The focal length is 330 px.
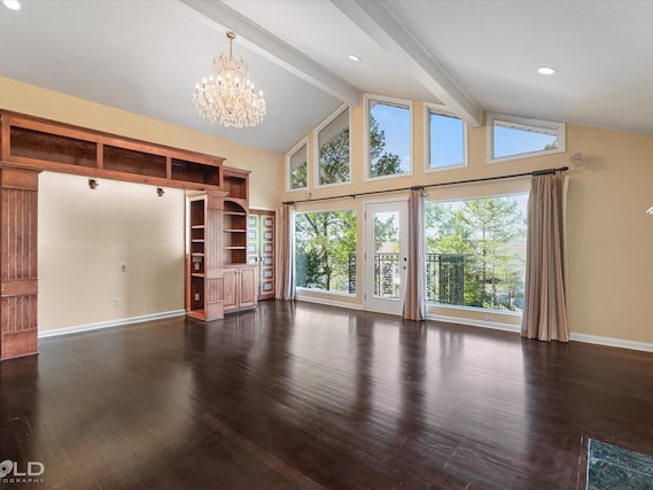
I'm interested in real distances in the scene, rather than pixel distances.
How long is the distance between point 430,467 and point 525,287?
3695 millimetres

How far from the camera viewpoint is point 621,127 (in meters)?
4.11

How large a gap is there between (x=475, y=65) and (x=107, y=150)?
17.9ft

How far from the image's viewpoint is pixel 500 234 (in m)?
5.29

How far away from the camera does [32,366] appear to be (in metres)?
3.80

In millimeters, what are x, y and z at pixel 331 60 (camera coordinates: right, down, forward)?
(74, -2837, 5136)

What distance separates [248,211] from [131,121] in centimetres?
262

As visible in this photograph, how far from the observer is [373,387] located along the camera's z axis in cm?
318

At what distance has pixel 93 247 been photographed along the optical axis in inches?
212

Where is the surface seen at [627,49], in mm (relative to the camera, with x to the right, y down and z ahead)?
(2258, -1465, 2468)

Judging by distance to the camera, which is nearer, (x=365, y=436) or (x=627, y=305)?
(x=365, y=436)

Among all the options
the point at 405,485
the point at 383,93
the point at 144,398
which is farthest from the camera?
the point at 383,93

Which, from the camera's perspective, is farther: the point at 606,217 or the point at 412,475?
the point at 606,217

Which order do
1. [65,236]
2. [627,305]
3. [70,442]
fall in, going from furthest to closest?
1. [65,236]
2. [627,305]
3. [70,442]

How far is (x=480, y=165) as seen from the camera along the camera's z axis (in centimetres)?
542

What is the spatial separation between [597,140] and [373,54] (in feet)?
10.6

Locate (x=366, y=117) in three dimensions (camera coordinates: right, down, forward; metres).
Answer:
(0.83, -2.62, 6.86)

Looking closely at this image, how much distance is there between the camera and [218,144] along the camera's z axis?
699 centimetres

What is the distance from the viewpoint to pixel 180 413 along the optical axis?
2.73m

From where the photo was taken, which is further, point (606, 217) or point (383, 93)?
point (383, 93)

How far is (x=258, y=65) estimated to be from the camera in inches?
217

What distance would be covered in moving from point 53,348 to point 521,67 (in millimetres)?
6406

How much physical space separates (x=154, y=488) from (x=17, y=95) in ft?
17.8
